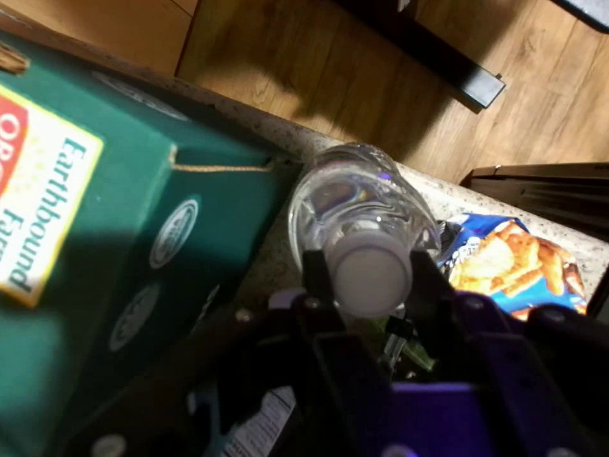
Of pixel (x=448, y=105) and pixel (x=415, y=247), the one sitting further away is pixel (x=448, y=105).
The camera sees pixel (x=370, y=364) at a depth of 10 cm.
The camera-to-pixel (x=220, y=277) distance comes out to 35 cm.
